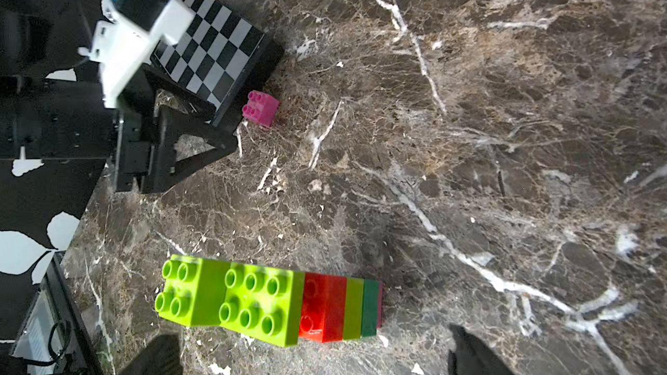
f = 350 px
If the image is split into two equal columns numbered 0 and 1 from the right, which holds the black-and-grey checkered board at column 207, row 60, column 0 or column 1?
Column 1

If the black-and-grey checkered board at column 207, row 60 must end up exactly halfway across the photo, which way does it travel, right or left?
Right

